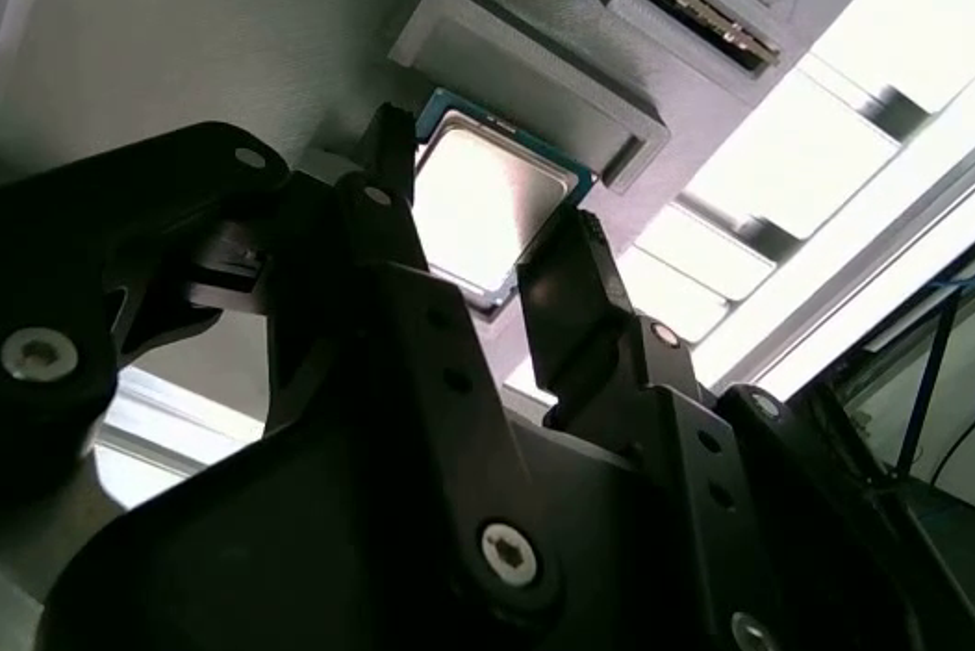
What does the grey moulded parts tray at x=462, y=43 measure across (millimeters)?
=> 17 millimeters
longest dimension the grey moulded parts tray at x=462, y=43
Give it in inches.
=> 2.2 inches
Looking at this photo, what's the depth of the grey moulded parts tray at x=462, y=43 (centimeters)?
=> 14.1 centimeters
